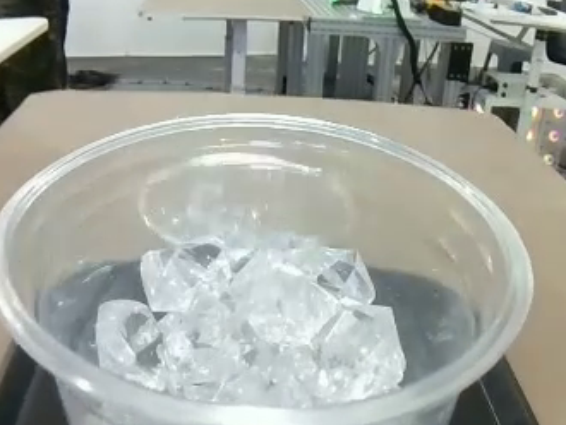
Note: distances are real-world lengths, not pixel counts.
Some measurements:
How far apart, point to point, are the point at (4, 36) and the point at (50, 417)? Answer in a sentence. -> The straight-line distance between the point at (4, 36) and the point at (50, 417) is 88cm.
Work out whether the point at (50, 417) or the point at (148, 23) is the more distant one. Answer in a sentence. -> From the camera's viewpoint, the farther of the point at (50, 417) and the point at (148, 23) is the point at (148, 23).
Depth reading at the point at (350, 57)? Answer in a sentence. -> The estimated depth of the point at (350, 57) from the camera is 277cm.
